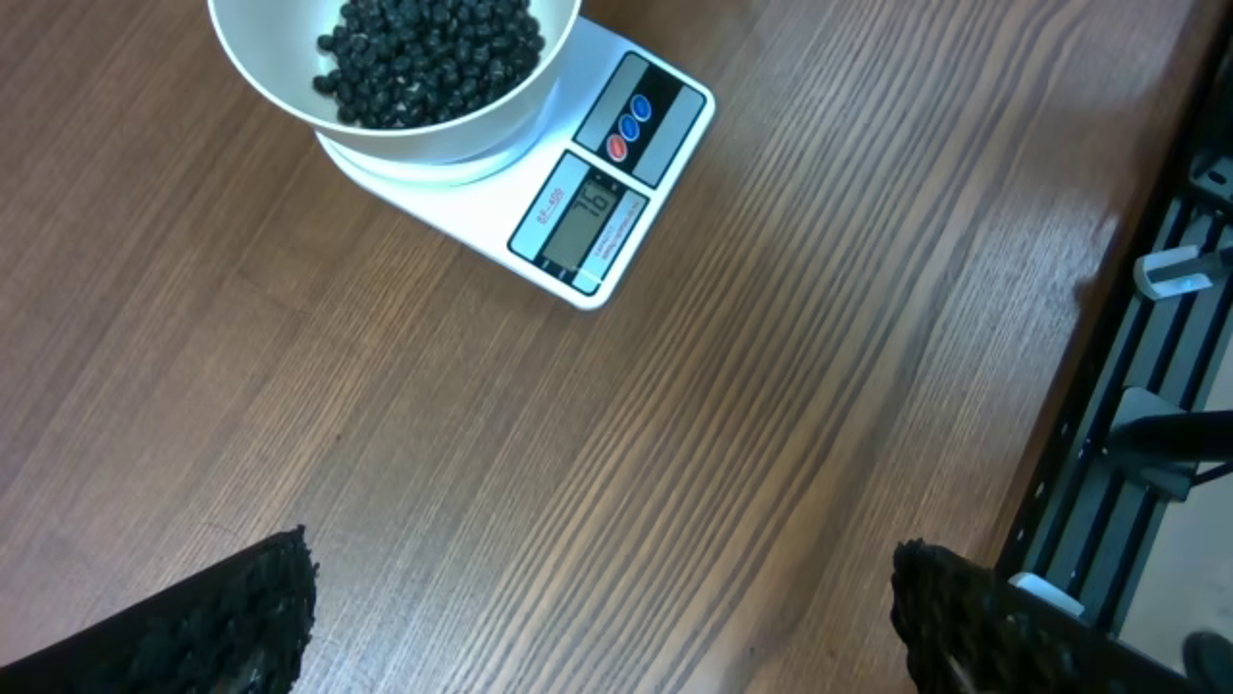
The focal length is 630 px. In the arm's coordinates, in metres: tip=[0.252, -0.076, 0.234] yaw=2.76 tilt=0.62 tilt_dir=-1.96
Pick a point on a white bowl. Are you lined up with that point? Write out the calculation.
White bowl: at (266, 29)
Going straight down, the gripper lands at: (613, 487)
Error right in the picture ≈ -0.167 m
Error up in the picture ≈ 0.215 m
Picture right, in the arm's axes = (cos(yaw), sin(yaw)) = (cos(2.76), sin(2.76)) = (-0.928, 0.372)
Picture up, in the arm's axes = (-sin(yaw), cos(yaw)) = (-0.372, -0.928)
Move = error right * picture right + error up * picture up = -0.167 * (-0.928, 0.372) + 0.215 * (-0.372, -0.928) = (0.075, -0.262) m
Goal = tip + move = (0.252, -0.076) + (0.075, -0.262) = (0.327, -0.338) m
Distance to move = sqrt(0.075^2 + (-0.262)^2) = 0.273 m
Lined up (within 0.02 m)? 0.273 >= 0.02, so no
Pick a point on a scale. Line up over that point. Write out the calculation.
Scale: at (550, 201)
Going straight down, the gripper lands at: (613, 487)
Error right in the picture ≈ -0.036 m
Error up in the picture ≈ 0.155 m
Picture right, in the arm's axes = (cos(yaw), sin(yaw)) = (cos(2.76), sin(2.76)) = (-0.928, 0.372)
Picture up, in the arm's axes = (-sin(yaw), cos(yaw)) = (-0.372, -0.928)
Move = error right * picture right + error up * picture up = -0.036 * (-0.928, 0.372) + 0.155 * (-0.372, -0.928) = (-0.024, -0.157) m
Goal = tip + move = (0.252, -0.076) + (-0.024, -0.157) = (0.228, -0.233) m
Distance to move = sqrt((-0.024)^2 + (-0.157)^2) = 0.159 m
Lined up already (within 0.02 m)? 0.159 >= 0.02, so no
